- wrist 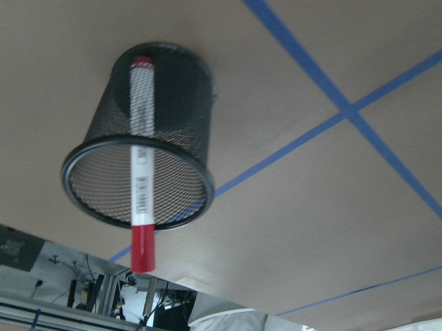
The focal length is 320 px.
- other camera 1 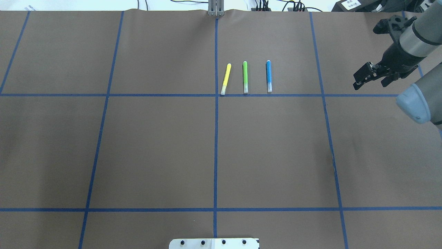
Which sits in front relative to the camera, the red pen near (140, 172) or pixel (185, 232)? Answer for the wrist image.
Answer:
the red pen near (140, 172)
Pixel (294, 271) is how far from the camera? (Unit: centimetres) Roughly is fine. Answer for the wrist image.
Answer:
about 55 centimeters
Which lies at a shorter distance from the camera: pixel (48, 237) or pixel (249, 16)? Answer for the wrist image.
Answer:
pixel (249, 16)
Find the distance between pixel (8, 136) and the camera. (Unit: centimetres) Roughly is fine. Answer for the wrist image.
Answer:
about 31 centimeters
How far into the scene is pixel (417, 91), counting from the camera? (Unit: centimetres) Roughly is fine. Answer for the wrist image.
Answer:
about 26 centimeters
